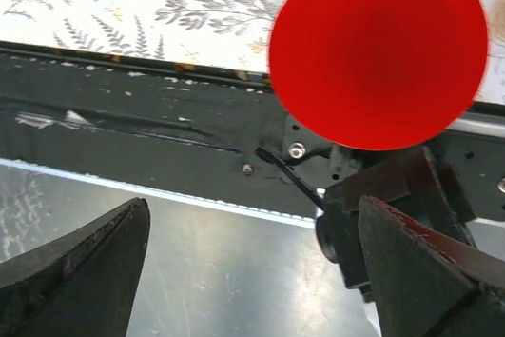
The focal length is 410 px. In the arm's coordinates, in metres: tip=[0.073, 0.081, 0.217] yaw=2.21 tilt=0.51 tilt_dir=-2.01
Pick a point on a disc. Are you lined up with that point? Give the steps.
Disc: pixel (378, 49)
Spot straight below the gripper: (321, 72)
Gap right in the image ~ 0.039 m
Gap up in the image ~ 0.049 m
Image right, in the arm's axes = (cos(yaw), sin(yaw)) = (cos(2.21), sin(2.21)) = (-0.597, 0.803)
Image up, in the arm's axes = (-sin(yaw), cos(yaw)) = (-0.803, -0.597)
Move = gap right * image right + gap up * image up = 0.039 * (-0.597, 0.803) + 0.049 * (-0.803, -0.597) = (-0.063, 0.002) m
Goal = tip + move = (0.073, 0.081) + (-0.063, 0.002) = (0.010, 0.083) m
Distance to move = sqrt((-0.063)**2 + 0.002**2) = 0.063 m
Lined up (within 0.02 m)? 0.063 >= 0.02, so no
